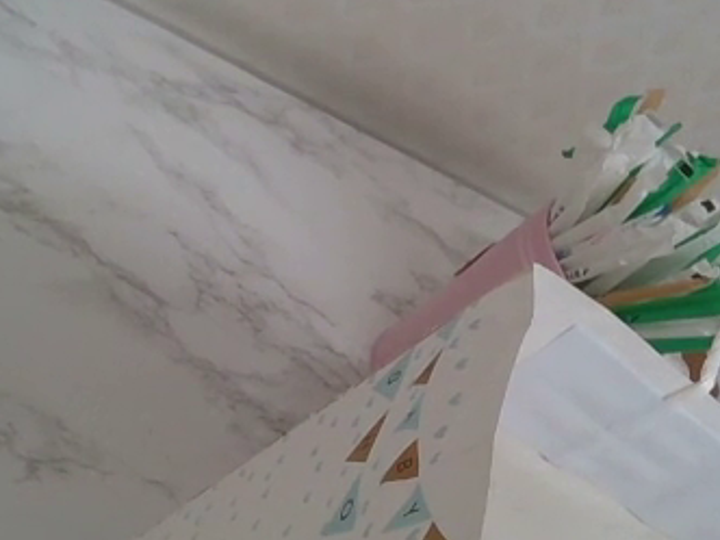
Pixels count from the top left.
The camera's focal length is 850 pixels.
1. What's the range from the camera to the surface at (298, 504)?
approximately 21.7 cm
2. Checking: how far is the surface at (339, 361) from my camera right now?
approximately 53.9 cm
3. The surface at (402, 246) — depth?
approximately 64.7 cm
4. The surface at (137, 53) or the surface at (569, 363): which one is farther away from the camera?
the surface at (137, 53)
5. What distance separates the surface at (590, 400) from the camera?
approximately 22.6 cm
